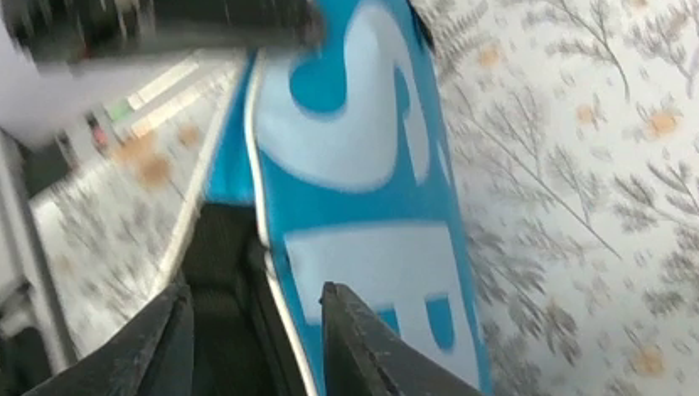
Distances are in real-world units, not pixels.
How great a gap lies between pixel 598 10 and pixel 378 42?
26.7 cm

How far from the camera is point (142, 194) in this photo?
0.54 m

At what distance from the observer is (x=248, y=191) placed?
0.754 ft

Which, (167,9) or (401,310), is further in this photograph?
(401,310)

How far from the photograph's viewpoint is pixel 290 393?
0.21m

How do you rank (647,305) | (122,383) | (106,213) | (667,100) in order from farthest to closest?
(106,213) > (667,100) > (647,305) > (122,383)

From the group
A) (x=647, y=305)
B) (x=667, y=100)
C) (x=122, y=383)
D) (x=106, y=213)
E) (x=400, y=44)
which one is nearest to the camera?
(x=122, y=383)

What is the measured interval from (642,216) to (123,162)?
366 mm

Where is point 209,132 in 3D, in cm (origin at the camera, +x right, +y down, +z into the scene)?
(-10.8, -5.0, 54.6)

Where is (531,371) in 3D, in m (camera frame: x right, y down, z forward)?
(0.096, 0.094, 0.406)

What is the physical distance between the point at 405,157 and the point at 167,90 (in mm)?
373

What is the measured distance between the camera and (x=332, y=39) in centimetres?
26.9

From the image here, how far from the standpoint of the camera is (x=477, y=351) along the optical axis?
0.29m

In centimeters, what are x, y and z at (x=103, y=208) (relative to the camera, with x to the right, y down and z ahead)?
(-19.0, 0.8, 54.3)

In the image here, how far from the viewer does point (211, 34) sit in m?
0.23

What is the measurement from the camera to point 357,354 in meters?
0.10

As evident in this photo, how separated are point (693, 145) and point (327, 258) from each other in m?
0.29

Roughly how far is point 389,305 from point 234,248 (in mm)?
58

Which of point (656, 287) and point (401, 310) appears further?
point (656, 287)

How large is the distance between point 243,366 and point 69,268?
358 mm

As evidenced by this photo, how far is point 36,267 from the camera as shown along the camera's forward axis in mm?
535

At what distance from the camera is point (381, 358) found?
0.10 m

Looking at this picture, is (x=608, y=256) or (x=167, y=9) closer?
(x=167, y=9)
